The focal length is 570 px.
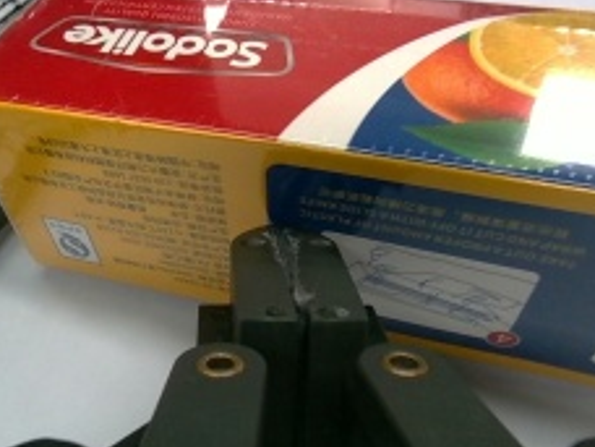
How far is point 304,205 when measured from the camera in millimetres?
90

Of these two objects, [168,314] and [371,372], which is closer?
[371,372]

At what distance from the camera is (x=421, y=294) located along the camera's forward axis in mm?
98

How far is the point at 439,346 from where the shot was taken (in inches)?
4.18

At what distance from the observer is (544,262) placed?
0.286 ft

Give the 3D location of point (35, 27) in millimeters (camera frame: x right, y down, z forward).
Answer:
(-50, -37, 105)

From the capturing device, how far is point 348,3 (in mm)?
107

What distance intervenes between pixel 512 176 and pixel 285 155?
31 millimetres

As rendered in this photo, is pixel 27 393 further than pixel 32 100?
Yes

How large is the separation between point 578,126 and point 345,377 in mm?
48

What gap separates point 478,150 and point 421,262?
0.81 inches

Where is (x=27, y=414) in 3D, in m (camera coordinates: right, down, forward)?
(-0.059, 0.041, 0.116)

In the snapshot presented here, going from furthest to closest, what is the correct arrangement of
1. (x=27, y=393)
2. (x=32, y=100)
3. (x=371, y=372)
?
1. (x=27, y=393)
2. (x=32, y=100)
3. (x=371, y=372)

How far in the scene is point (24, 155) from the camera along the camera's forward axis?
9.7 cm

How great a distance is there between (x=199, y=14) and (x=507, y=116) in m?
0.057

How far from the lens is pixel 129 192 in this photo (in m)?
0.098

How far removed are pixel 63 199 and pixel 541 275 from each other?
83 mm

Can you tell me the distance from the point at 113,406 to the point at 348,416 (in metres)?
0.064

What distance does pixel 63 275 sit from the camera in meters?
0.140

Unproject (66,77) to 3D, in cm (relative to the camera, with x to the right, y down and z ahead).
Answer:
(-3.9, -2.5, 9.4)

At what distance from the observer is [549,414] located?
0.380 ft

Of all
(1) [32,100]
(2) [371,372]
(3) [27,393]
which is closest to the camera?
(2) [371,372]
